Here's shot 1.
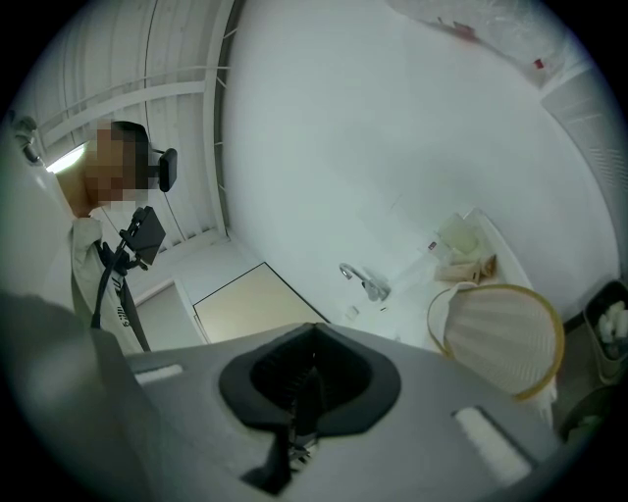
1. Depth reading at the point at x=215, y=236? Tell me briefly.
Close to 203.1 cm.
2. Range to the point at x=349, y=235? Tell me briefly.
Roughly 68.5 cm from the viewpoint.
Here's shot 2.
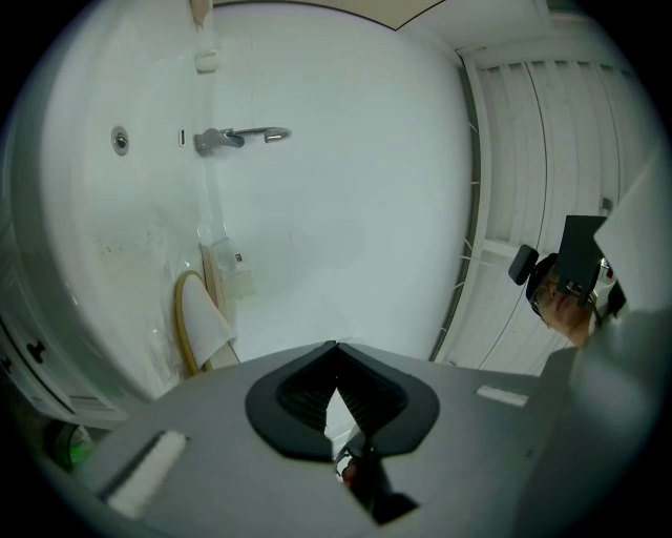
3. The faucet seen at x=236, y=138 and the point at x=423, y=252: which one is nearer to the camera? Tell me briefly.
Pretty sure it's the faucet seen at x=236, y=138.
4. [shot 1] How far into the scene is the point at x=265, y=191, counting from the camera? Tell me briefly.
It's about 99.6 cm away.
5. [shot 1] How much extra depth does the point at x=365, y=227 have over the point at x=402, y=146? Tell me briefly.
Around 23.9 cm, I think.
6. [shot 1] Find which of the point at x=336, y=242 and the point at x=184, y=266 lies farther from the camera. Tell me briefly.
Looks like the point at x=184, y=266.
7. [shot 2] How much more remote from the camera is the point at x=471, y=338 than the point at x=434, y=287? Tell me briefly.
Looks like 22.3 cm.
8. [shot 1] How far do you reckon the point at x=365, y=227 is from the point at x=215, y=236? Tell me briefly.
That's roughly 226.2 cm.
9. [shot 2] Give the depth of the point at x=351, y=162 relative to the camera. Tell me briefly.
That's 55.6 cm.
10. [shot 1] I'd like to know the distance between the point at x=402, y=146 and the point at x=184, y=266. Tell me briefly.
About 251.3 cm, straight-line.
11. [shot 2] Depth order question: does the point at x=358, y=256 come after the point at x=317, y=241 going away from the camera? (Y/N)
Y
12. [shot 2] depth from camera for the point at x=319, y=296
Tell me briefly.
68.2 cm, roughly.
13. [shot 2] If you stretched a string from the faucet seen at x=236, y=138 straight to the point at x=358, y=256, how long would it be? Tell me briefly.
I get 61.4 cm.
